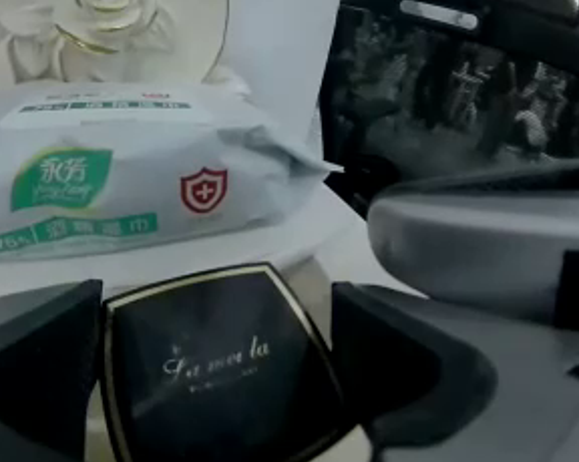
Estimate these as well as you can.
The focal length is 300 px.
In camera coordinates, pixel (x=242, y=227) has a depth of 15 cm.
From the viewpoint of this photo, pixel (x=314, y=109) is 33 cm away.
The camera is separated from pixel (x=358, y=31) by 38 cm.
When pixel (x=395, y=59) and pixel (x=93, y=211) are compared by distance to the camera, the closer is pixel (x=93, y=211).
